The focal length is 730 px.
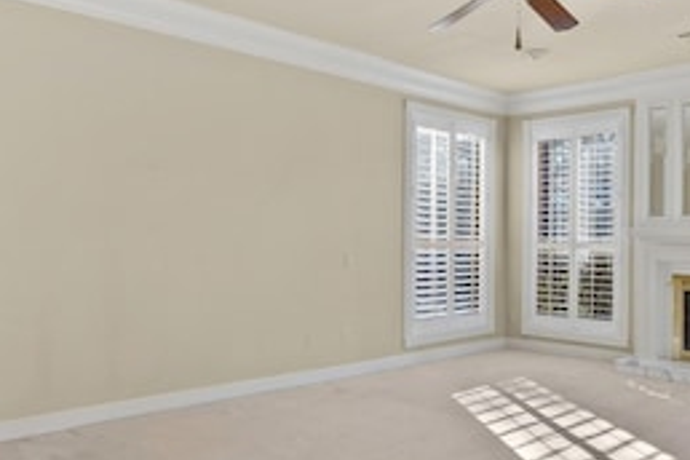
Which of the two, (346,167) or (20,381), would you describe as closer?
(20,381)

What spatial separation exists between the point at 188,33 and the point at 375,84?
169 cm

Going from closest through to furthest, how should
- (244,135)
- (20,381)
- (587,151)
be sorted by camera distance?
(20,381) < (244,135) < (587,151)

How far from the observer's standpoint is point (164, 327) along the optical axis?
4861mm

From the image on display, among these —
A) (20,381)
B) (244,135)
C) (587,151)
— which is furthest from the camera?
(587,151)

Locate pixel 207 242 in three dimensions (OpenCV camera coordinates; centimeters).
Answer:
(-90, 9, 508)

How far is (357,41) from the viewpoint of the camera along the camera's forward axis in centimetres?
546

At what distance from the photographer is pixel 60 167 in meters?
4.46

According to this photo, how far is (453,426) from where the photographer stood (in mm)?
4262

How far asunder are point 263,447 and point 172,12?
9.04 feet

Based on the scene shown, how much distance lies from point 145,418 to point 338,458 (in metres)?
1.47

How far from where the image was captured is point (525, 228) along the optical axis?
7091mm

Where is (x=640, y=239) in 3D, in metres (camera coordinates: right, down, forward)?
(2.56, 0.08, 6.06)

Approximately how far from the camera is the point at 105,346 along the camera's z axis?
181 inches

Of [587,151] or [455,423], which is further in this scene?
[587,151]

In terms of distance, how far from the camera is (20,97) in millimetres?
4321

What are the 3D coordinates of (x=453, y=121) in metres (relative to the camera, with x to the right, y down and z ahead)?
(1.03, -1.00, 6.71)

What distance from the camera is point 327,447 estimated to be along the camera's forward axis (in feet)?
12.8

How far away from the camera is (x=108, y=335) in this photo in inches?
182

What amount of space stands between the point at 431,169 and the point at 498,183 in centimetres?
99

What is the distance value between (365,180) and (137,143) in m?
1.92

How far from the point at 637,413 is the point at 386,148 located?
2.93 meters
